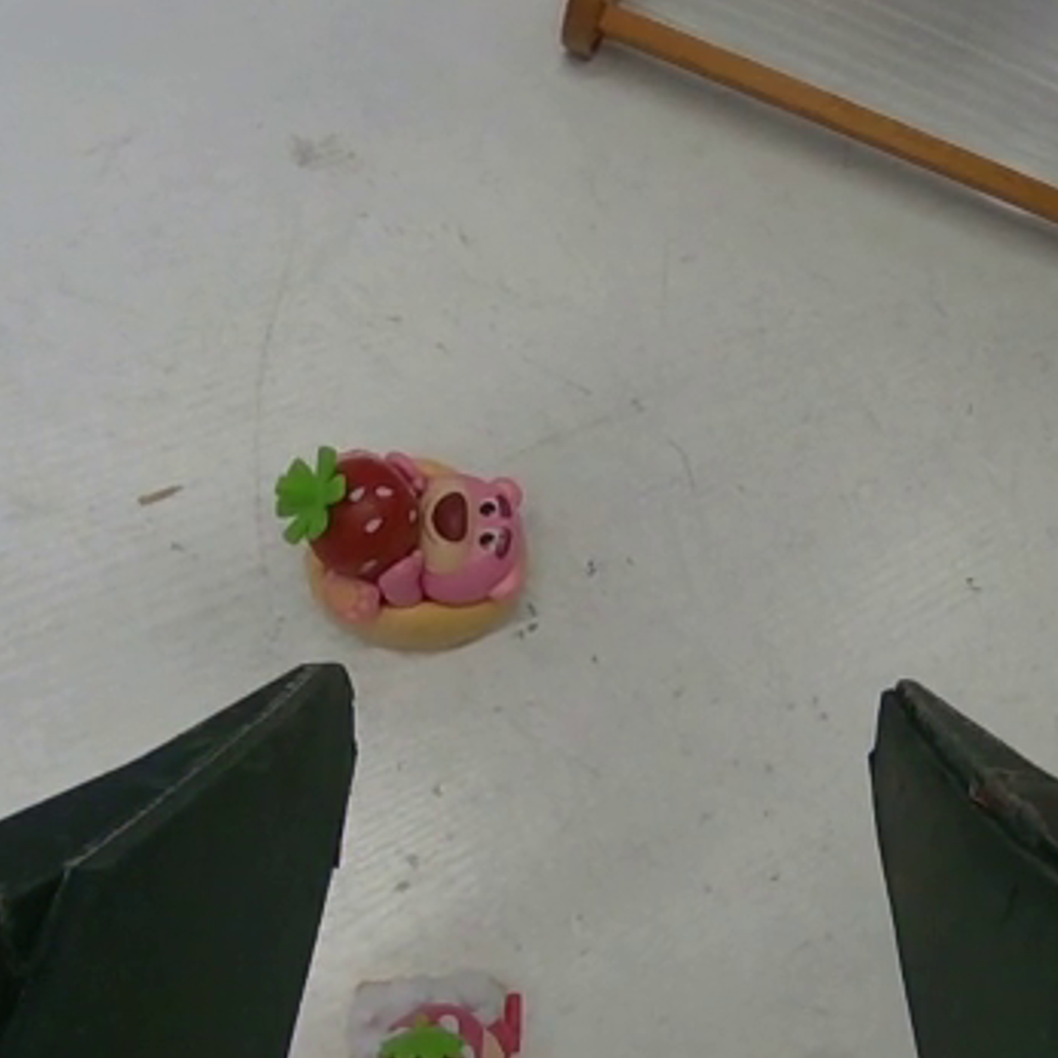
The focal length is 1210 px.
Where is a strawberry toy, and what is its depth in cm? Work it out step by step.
Location: (344, 503)
Endpoints: (292, 466), (412, 556)
Size in pixels = sqrt((412 - 292)^2 + (556 - 466)^2) = 150 px
Actual size: about 3.8 cm
Depth = focal length * actual size / size in pixels = 1210 * 3.8 / 150 = 30.7 cm
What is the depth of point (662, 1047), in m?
0.321
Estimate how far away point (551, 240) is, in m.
0.402
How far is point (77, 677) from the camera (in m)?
0.325
